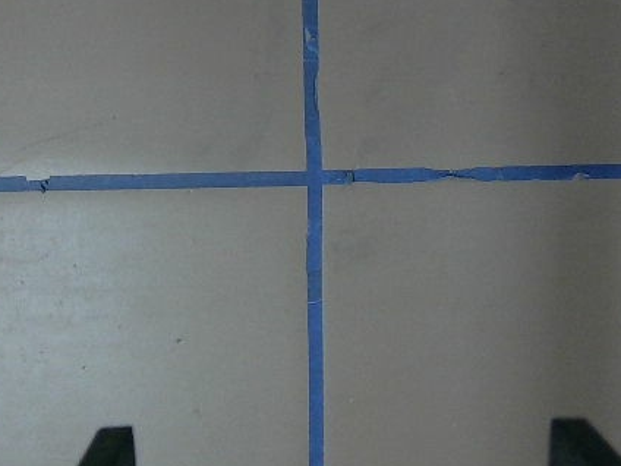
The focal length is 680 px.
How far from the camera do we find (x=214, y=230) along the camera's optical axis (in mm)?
456

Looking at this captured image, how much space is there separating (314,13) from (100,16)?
13.8 cm

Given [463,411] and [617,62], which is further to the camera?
[463,411]

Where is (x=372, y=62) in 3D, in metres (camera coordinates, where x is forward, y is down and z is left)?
(0.440, -0.111, -0.041)

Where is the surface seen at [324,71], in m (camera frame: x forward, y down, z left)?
(0.440, -0.106, -0.009)

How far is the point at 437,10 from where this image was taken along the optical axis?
0.44m

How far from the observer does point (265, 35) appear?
17.07 inches

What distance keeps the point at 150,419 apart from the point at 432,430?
0.20 meters

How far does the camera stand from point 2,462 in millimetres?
478

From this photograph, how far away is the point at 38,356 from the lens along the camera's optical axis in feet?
1.53

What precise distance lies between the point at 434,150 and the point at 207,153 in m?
0.15

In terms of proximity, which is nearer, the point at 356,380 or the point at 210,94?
the point at 210,94

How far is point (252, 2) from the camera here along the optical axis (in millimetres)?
429

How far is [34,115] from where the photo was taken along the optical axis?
43.6 cm

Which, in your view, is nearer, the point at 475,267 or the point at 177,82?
the point at 177,82

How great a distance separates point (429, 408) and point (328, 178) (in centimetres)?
17.6

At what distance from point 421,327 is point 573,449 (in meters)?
0.34

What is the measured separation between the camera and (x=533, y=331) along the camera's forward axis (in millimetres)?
478

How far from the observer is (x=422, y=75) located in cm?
44.3

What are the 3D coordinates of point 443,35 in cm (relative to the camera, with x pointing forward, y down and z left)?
(43.9, -12.8, -8.6)

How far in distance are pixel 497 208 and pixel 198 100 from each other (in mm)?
212
